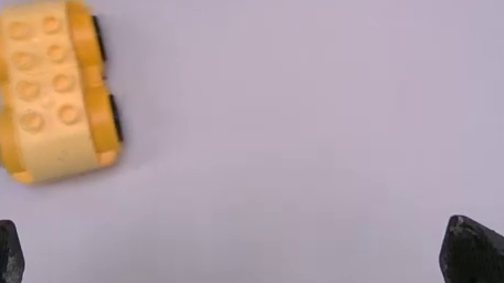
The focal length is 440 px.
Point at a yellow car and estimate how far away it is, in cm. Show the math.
Position in the image: (55, 124)
Endpoints: (30, 3), (65, 176)
Apparent span = √((65 − 30)² + (176 − 3)²) = 177 px
True span ≈ 8.9 cm
Distance from the camera = focal length × true span / apparent span = 440 × 8.9 / 177 = 22.1 cm
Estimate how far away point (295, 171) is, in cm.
25.4
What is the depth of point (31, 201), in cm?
22.5
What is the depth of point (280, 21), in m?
0.284
